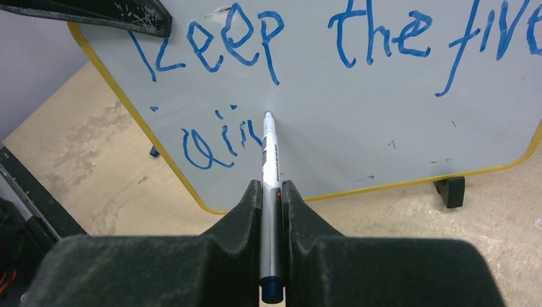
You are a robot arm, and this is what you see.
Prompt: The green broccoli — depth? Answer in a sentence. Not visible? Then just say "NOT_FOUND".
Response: NOT_FOUND

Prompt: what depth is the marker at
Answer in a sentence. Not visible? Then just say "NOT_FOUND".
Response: The marker sits 16.0 centimetres from the camera.

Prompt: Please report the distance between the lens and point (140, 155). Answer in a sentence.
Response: The camera sees point (140, 155) at a depth of 38.8 centimetres.

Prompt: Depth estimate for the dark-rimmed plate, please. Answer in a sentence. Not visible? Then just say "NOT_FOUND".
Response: NOT_FOUND

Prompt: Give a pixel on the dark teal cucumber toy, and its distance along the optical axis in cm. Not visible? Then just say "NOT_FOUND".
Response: NOT_FOUND

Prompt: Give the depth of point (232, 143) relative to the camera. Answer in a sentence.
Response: By my estimate, point (232, 143) is 22.5 centimetres from the camera.

